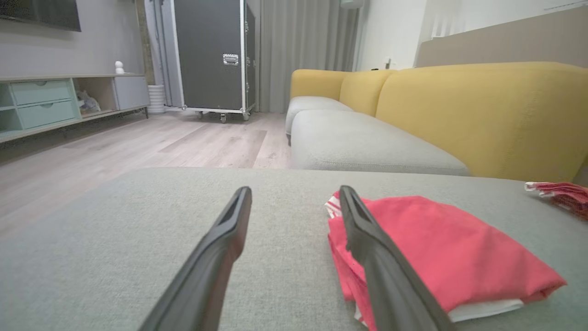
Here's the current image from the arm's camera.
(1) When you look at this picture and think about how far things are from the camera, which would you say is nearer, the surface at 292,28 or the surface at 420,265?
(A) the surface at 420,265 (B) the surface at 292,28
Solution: (A)
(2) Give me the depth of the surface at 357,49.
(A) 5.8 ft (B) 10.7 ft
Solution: (B)
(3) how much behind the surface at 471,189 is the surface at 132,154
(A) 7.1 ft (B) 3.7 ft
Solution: (B)
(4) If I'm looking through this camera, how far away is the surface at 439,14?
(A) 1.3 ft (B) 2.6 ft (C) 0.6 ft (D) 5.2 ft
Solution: (D)
